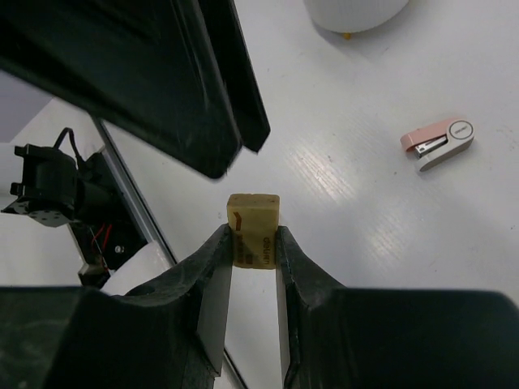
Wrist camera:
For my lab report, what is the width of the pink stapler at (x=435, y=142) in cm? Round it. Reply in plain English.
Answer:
Measured across, the pink stapler at (x=435, y=142) comes to 4 centimeters.
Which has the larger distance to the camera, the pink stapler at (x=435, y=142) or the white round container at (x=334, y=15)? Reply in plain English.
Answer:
For the pink stapler at (x=435, y=142) versus the white round container at (x=334, y=15), the deeper object is the white round container.
